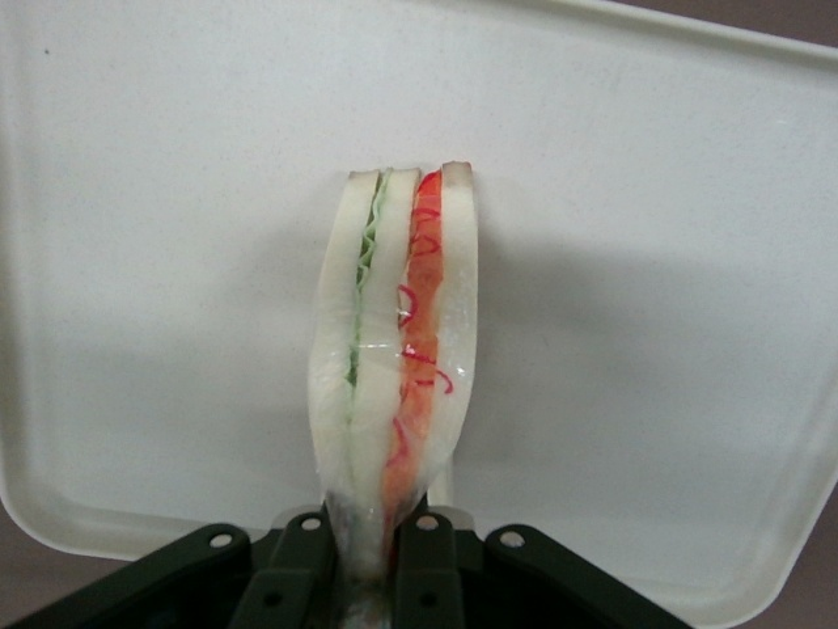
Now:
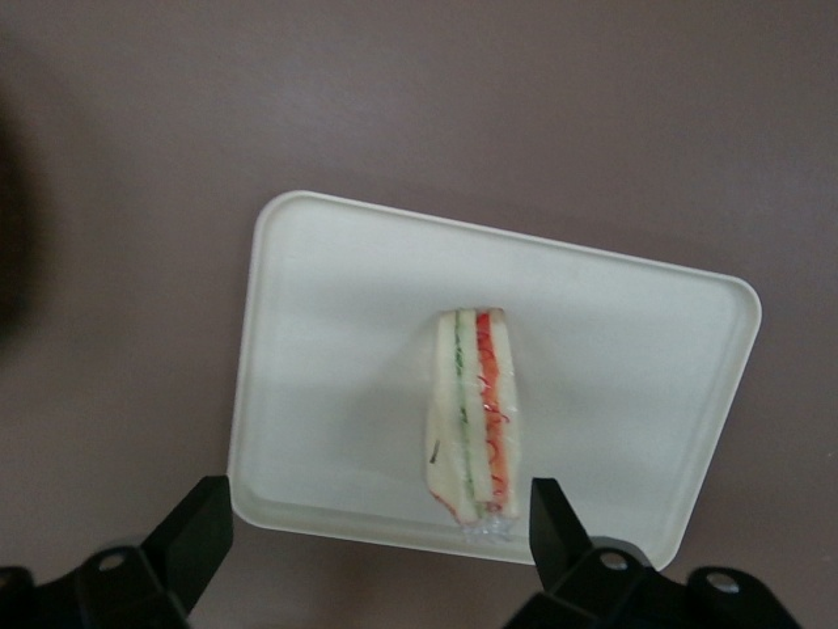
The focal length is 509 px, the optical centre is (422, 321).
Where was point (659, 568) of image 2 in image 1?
[746, 615]
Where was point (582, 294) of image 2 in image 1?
[628, 124]
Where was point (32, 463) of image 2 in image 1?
out of view
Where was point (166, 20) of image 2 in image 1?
out of view
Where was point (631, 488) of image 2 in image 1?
[705, 487]
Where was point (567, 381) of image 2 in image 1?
[596, 301]
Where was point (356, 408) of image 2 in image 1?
[214, 352]
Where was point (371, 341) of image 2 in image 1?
[225, 226]
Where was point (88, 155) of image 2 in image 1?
out of view
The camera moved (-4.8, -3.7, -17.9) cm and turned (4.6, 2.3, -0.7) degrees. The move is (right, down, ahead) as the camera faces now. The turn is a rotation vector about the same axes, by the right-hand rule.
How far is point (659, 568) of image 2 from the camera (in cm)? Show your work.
In image 1: (746, 615)
Lens distortion: small
Without the rotation = (746, 615) rotated by (-4.6, -2.3, 0.7) degrees = (730, 668)
Parallax in y = 668 − 568 = 100 px
Pixels from centre = 668 − 321 = 347 px
Depth = (focal length × move down − pixels from centre × move ahead) ÷ parallax = (509 × (-3.7) − 347 × (-17.9)) ÷ 100 = (-1883.3 − (-6211.3)) ÷ 100 = 4328 ÷ 100 = 43.3 cm
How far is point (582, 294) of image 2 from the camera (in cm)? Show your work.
In image 1: (628, 124)
Lens distortion: small
Without the rotation = (628, 124) rotated by (-4.6, -2.3, 0.7) degrees = (602, 174)
Parallax in y = 174 − 294 = -120 px
Pixels from centre = 174 − 321 = -147 px
Depth = (focal length × move down − pixels from centre × move ahead) ÷ parallax = (509 × (-3.7) − (-147) × (-17.9)) ÷ (-120) = (-1883.3 − 2631.3) ÷ (-120) = -4514.6 ÷ (-120) = 37.6 cm
